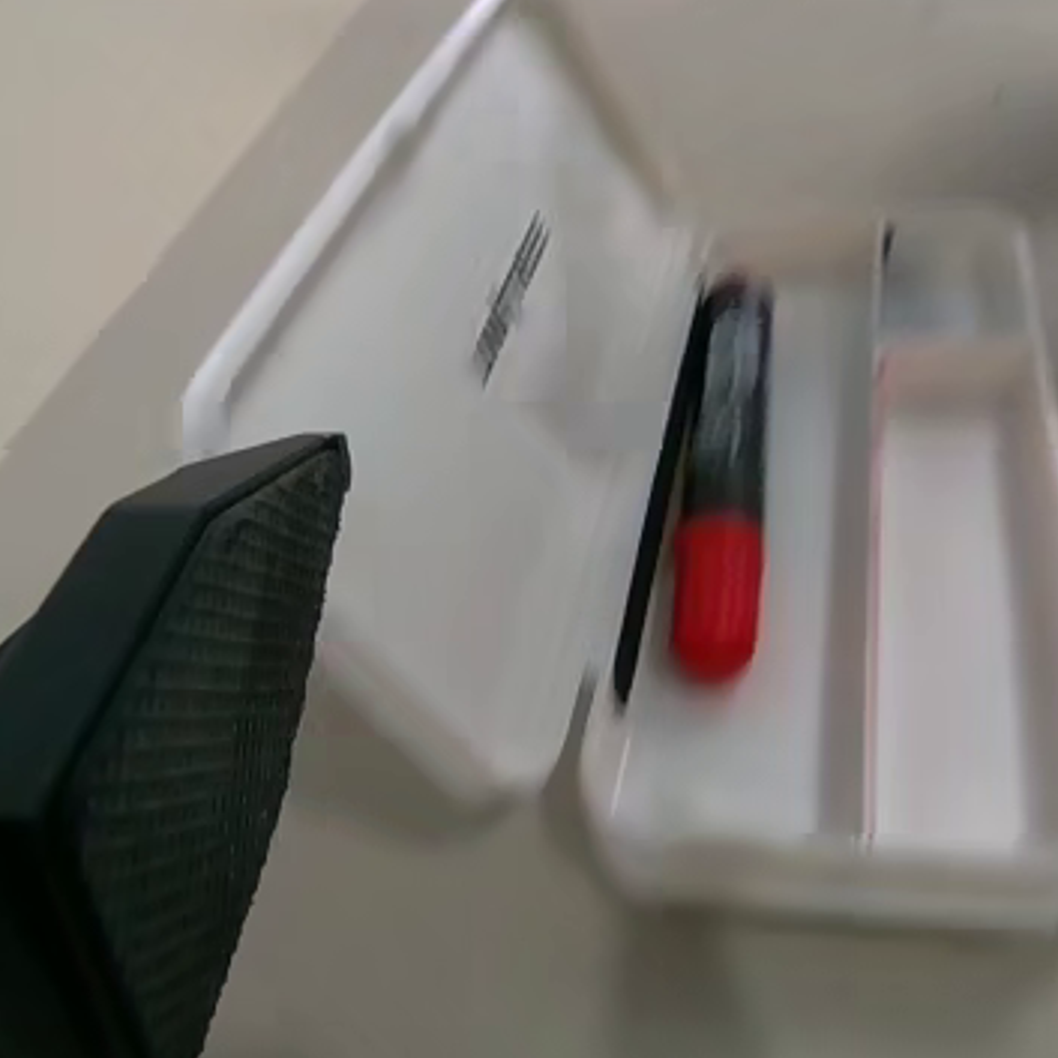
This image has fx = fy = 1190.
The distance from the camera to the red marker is 0.23 metres.
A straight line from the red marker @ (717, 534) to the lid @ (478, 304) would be 0.06 metres long.
